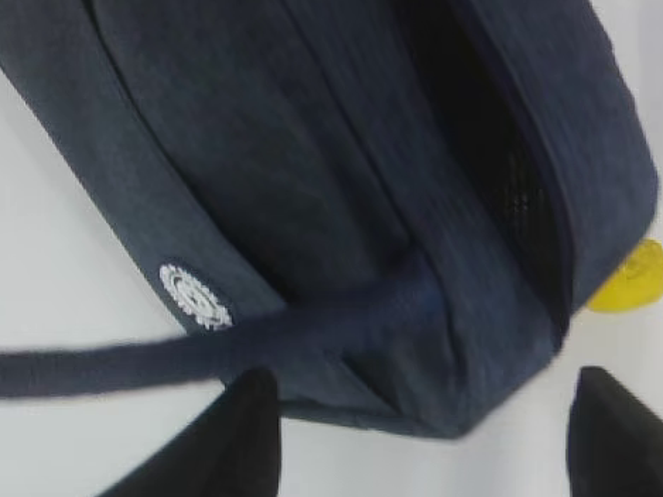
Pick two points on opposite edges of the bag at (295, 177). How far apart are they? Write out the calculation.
True span ≈ 20.0 cm
Edges: (79, 177), (655, 177)
Apparent span = 655 - 79 = 576 px
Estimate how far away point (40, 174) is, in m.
0.285
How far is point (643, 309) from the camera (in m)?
0.463
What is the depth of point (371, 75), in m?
0.148
